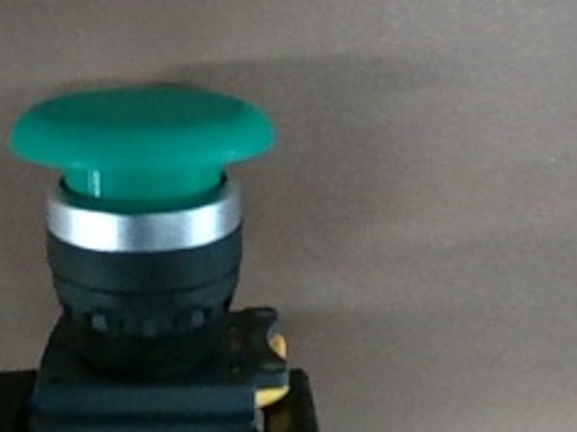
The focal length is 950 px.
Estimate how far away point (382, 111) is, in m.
0.167
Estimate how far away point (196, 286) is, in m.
0.137
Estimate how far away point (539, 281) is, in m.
0.173
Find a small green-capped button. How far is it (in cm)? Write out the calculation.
Pixel: (143, 147)
Edges: (11, 148), (267, 148)
Size in the image = 267 - 11 = 256 px
Real size ~ 3.8 cm
Distance = focal length * real size / size in the image = 950 * 3.8 / 256 = 14.1 cm
